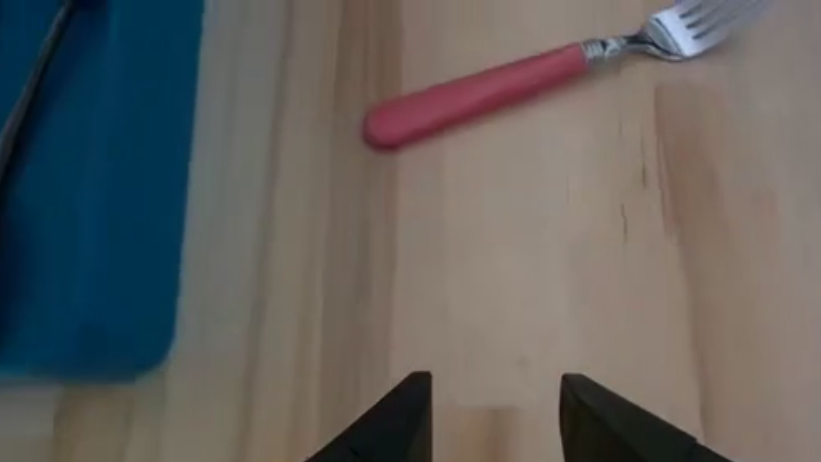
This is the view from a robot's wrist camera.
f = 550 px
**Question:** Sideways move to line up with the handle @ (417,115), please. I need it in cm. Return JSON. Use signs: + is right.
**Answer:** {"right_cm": -2.8}

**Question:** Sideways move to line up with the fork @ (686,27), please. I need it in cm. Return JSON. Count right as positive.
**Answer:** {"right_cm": 9.1}

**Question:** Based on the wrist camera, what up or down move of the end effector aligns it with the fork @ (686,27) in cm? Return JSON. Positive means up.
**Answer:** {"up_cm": 9.1}

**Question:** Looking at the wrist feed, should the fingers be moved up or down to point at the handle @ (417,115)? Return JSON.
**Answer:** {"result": "up"}

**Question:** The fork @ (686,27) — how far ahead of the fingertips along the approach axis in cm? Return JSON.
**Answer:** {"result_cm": 17.7}

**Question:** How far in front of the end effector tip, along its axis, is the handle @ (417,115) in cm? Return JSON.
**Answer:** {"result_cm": 13.9}

